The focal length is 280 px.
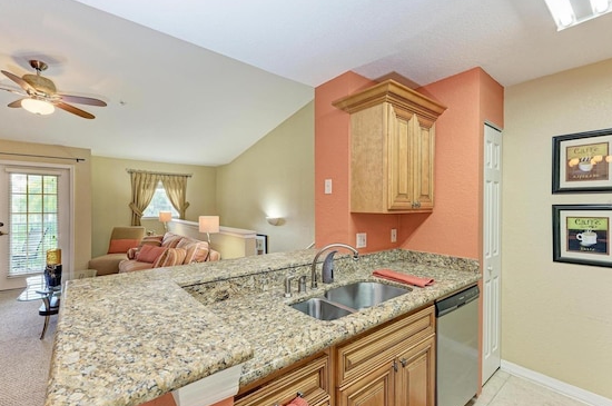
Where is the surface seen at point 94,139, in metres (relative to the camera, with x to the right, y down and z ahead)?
(-3.82, -1.14, 4.86)

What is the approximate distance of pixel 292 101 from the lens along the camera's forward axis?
490cm

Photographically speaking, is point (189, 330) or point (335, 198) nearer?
point (189, 330)

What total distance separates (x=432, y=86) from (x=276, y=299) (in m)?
2.15

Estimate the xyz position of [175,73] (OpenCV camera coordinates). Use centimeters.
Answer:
(-165, -162, 344)

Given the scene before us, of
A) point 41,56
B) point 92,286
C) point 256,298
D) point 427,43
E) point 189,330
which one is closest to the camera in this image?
point 189,330

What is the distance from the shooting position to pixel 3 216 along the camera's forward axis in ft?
14.2

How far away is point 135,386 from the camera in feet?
1.85

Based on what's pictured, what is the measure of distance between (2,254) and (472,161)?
6.63m

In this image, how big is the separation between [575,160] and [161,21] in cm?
296

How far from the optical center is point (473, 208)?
2.15 metres

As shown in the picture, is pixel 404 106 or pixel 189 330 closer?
pixel 189 330

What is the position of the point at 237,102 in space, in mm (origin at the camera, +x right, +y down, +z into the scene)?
(-1123, -1624, 4495)

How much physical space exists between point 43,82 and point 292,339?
2.99 meters

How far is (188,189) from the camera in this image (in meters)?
7.19

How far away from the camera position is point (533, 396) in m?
2.15

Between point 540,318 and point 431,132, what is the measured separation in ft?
5.63

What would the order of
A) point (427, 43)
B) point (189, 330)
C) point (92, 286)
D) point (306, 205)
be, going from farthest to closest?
point (306, 205)
point (427, 43)
point (92, 286)
point (189, 330)

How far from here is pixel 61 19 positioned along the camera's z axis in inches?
90.6

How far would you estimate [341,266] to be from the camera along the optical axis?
6.85 ft

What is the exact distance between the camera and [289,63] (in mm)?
2022

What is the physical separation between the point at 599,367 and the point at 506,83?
7.31 ft

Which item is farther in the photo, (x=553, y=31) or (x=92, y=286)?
(x=553, y=31)
